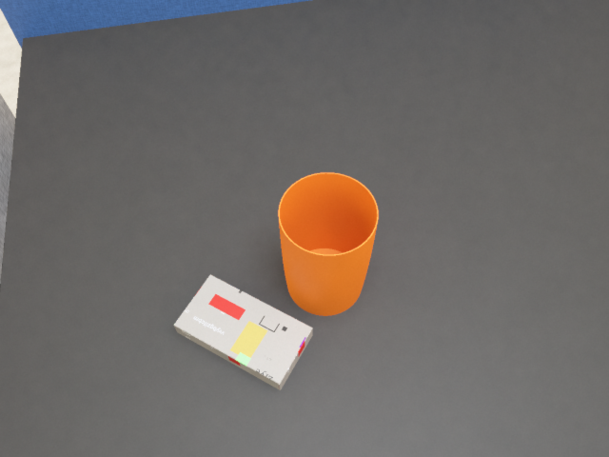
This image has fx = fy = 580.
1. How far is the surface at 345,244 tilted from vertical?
approx. 3 deg
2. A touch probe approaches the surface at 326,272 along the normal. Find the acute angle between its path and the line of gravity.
approx. 90 deg
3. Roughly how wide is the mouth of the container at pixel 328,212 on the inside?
approx. 10.4 centimetres
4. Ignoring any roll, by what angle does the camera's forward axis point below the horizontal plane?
approx. 58 deg
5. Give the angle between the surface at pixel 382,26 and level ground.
approx. 0 deg
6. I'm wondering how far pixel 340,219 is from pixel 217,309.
approx. 18.6 centimetres
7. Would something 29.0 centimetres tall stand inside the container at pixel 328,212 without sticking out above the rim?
no
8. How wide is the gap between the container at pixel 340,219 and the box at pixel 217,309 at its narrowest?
approx. 2.3 centimetres
